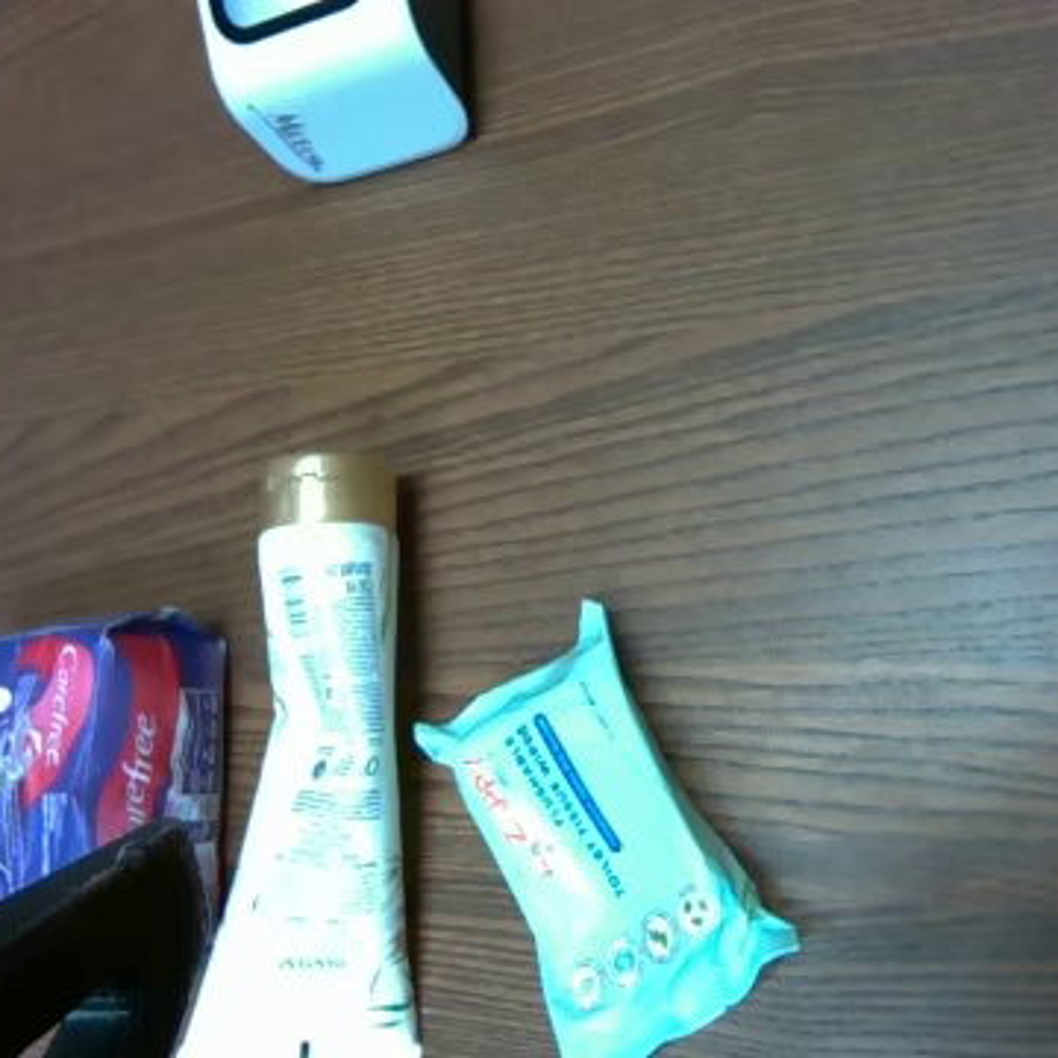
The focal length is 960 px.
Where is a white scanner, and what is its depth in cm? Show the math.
Location: (336, 72)
Endpoints: (221, 91), (462, 91)
Apparent size = 462 - 221 = 241 px
True size ≈ 9.3 cm
Depth = focal length * true size / apparent size = 960 * 9.3 / 241 = 37.0 cm
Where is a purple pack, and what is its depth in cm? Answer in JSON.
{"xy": [57, 718], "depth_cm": 32.7}
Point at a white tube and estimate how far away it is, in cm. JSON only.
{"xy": [304, 997], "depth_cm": 30.9}
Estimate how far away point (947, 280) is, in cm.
31.6
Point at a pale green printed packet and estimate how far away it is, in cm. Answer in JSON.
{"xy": [656, 930], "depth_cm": 27.9}
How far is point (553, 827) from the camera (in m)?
0.300
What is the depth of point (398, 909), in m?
0.321
